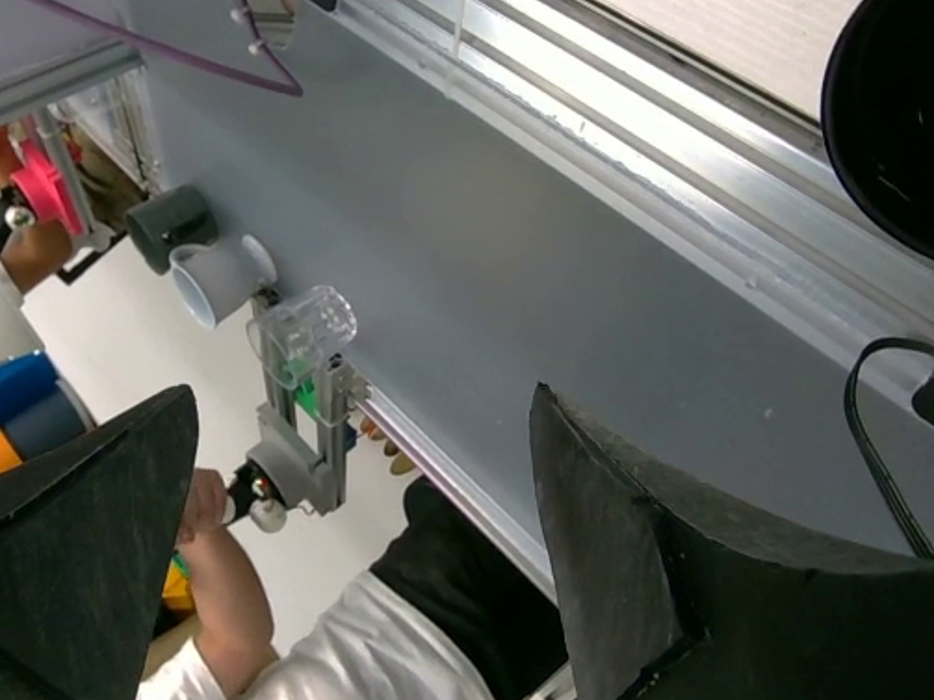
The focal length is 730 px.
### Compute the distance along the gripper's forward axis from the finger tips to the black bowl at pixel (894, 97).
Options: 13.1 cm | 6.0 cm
13.1 cm

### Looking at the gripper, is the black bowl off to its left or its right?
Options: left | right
right

